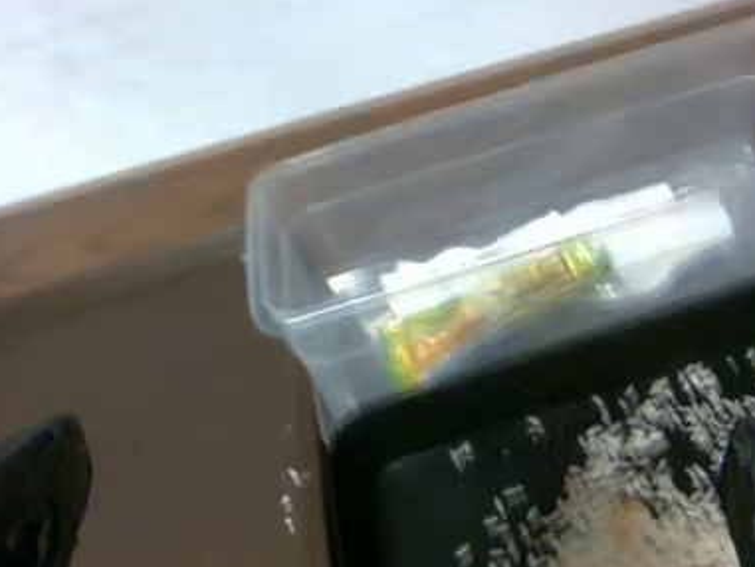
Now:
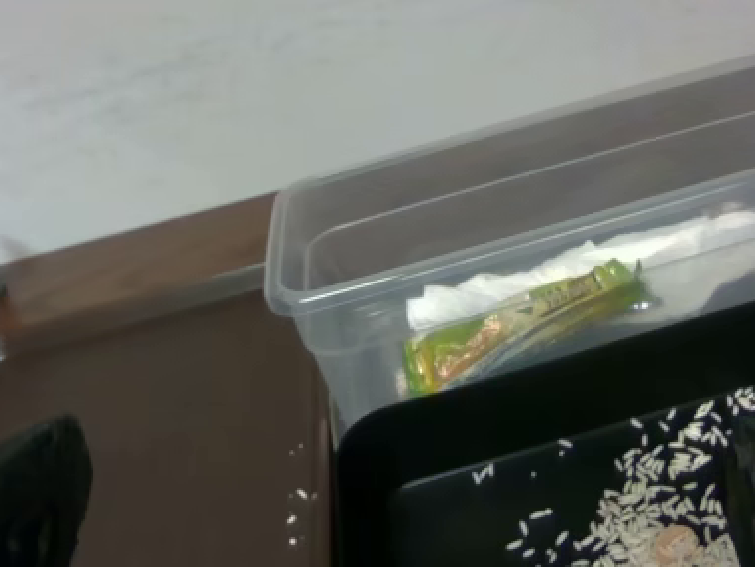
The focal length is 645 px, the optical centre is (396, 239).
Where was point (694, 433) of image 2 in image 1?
[649, 409]
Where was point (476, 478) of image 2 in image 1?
[453, 455]
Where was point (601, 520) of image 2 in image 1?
[566, 496]
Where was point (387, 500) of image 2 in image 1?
[374, 483]
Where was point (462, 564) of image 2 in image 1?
[444, 539]
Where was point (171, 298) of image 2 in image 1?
[142, 266]
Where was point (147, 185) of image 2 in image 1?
[103, 138]
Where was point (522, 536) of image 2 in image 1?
[496, 511]
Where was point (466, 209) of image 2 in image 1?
[436, 184]
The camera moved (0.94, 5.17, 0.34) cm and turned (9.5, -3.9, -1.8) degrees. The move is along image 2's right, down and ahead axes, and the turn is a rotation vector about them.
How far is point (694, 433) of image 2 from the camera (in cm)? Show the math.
Same point in image 1: (649, 409)
Lens distortion: small
With the camera's turn undone = (649, 409) rotated by (-9.5, 3.9, 1.8) degrees = (711, 547)
Parallax in y = 547 - 433 = 114 px
Pixels from centre = 547 - 239 = 308 px
Depth = (focal length * move down - pixels from centre * move ahead) / parallax = (645 * 5.17 - 308 * 0.34) / 114 = (3334.65 - 104.72) / 114 = 3229.93 / 114 = 28.3 cm
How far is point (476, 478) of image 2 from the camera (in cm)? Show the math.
Same point in image 1: (453, 455)
Lens distortion: small
With the camera's turn undone = (453, 455) rotated by (-9.5, 3.9, 1.8) degrees = (494, 587)
Parallax in y = 587 - 478 = 109 px
Pixels from centre = 587 - 239 = 348 px
Depth = (focal length * move down - pixels from centre * move ahead) / parallax = (645 * 5.17 - 348 * 0.34) / 109 = (3334.65 - 118.32) / 109 = 3216.33 / 109 = 29.5 cm
